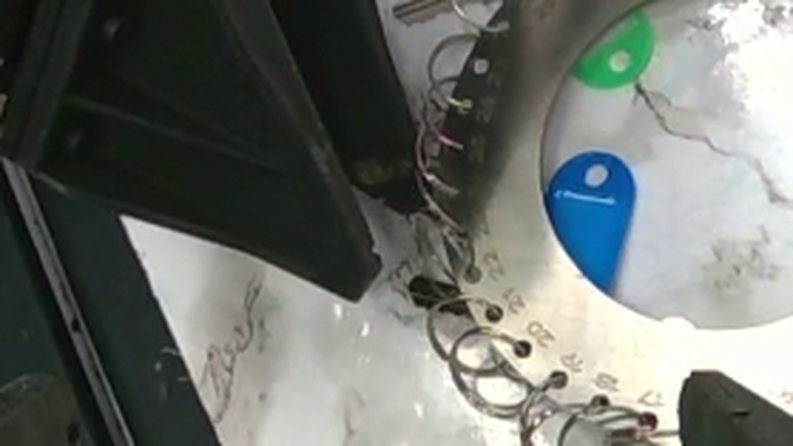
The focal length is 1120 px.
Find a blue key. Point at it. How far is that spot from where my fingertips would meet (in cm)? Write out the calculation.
Where the fingertips would meet: pixel (368, 401), depth ≈ 14.9 cm
Blue key: pixel (592, 188), depth ≈ 27.6 cm
Forward = object depth - fingertip depth = 27.6 - 14.9 = 12.7 cm
Right of the fingertips ≈ 5.0 cm
Down from the fingertips ≈ -3.6 cm
Straight-line distance = sqrt(forward^2 + right^2 + down^2) = sqrt(12.7^2 + 5.0^2 + (-3.6)^2) = 14.1 cm
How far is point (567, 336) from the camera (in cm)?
27.1
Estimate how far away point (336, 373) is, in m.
0.298
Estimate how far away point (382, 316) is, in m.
0.296
